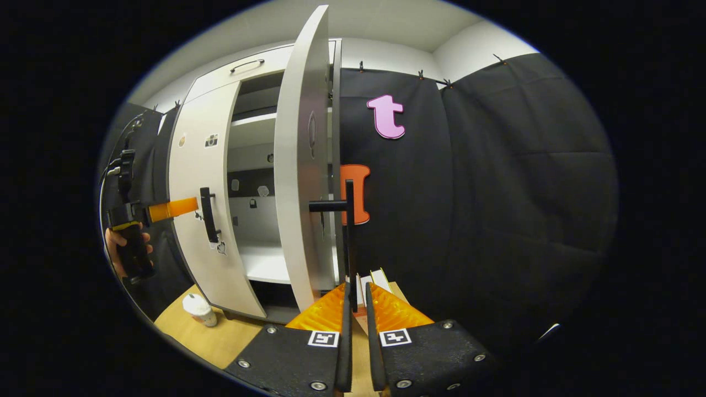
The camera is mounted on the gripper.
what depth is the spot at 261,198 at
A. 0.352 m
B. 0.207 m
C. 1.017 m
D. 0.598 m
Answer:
D.
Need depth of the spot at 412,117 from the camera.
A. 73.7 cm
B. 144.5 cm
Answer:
A.
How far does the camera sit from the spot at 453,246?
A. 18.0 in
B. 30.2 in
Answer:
B.
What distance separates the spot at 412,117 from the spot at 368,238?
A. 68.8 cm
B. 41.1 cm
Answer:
A.
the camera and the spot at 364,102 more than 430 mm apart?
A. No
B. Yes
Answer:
B.
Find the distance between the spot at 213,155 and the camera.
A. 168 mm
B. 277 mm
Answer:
B.
